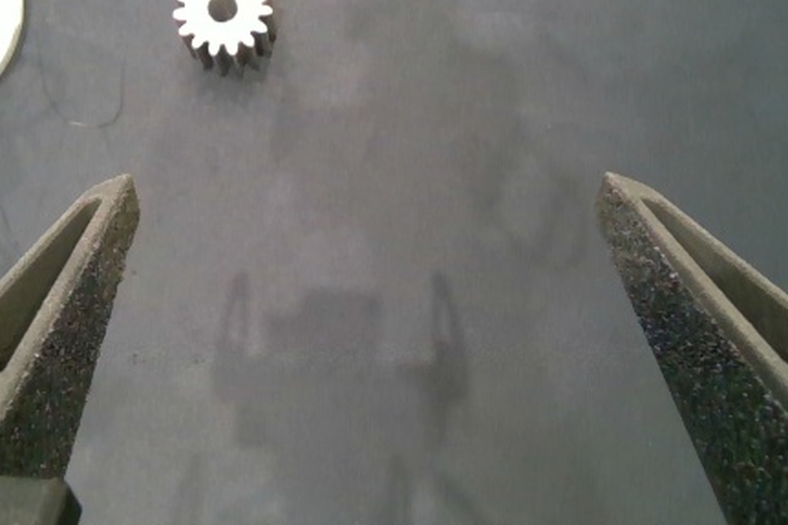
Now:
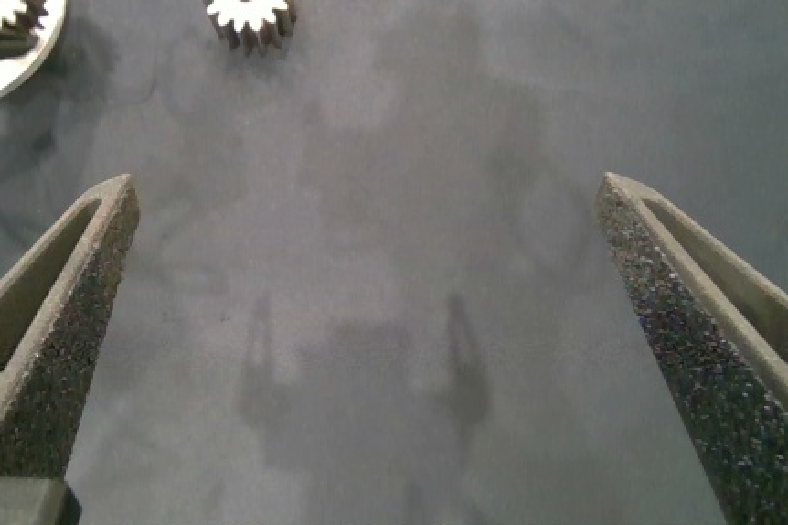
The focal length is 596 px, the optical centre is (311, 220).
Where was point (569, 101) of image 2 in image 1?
[562, 133]
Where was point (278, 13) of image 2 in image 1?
[257, 36]
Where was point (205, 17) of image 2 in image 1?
[177, 36]
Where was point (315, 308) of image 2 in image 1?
[294, 350]
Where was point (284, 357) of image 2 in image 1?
[260, 402]
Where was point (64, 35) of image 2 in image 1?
[22, 48]
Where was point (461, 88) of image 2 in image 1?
[450, 117]
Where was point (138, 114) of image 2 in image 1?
[103, 138]
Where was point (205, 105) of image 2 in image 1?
[177, 129]
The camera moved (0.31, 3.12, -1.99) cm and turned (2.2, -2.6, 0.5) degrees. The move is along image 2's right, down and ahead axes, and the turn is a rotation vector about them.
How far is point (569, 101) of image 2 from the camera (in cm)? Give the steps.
Match in image 1: (562, 133)
Lens distortion: small
Without the rotation = (562, 133) rotated by (-2.2, 2.6, -0.5) degrees = (592, 152)
Disparity in y = 152 - 101 = 51 px
Pixels from centre = 152 - 220 = -68 px
Depth = (focal length × move down - pixels from centre × move ahead) / disparity = (596 × 3.12 - (-68) × (-1.99)) / 51 = (1859.52 - 135.32) / 51 = 1724.2 / 51 = 33.8 cm
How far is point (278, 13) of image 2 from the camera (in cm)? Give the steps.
Match in image 1: (257, 36)
Lens distortion: small
Without the rotation = (257, 36) rotated by (-2.2, 2.6, -0.5) degrees = (283, 62)
Disparity in y = 62 - 13 = 49 px
Pixels from centre = 62 - 220 = -158 px
Depth = (focal length × move down - pixels from centre × move ahead) / disparity = (596 × 3.12 - (-158) × (-1.99)) / 49 = (1859.52 - 314.42) / 49 = 1545.1 / 49 = 31.5 cm
